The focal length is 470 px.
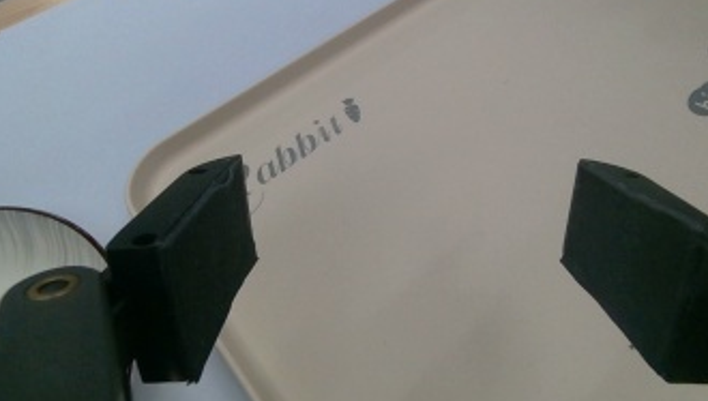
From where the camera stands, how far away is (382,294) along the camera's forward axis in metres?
0.199

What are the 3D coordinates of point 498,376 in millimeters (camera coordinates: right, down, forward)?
(55, 67, 174)

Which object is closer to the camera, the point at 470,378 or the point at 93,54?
the point at 470,378

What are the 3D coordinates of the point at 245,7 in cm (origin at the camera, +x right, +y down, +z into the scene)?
(-8.0, -14.3, 34.7)

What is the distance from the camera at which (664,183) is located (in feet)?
0.695

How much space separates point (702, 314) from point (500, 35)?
249 mm

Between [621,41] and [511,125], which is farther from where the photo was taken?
[621,41]

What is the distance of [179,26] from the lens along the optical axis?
34.4cm

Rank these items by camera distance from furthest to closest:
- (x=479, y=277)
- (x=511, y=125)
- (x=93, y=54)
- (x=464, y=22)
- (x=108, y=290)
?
(x=93, y=54)
(x=464, y=22)
(x=511, y=125)
(x=479, y=277)
(x=108, y=290)

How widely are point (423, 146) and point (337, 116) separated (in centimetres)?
5.4

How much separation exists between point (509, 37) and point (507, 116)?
0.068m

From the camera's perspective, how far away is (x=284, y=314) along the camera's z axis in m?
0.200

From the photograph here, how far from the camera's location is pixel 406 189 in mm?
230

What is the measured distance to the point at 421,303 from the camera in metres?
0.195

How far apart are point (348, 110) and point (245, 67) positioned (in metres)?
0.086

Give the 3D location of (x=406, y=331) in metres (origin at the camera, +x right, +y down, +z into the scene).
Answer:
(0.022, 0.053, 0.189)

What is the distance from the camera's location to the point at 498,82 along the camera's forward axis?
264 mm

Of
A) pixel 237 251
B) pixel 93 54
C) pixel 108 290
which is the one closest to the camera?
pixel 108 290

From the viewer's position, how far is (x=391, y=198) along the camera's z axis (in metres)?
0.228

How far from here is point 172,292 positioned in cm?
7.6

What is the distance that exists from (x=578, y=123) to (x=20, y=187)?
0.309 m

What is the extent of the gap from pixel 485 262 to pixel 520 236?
0.82 inches
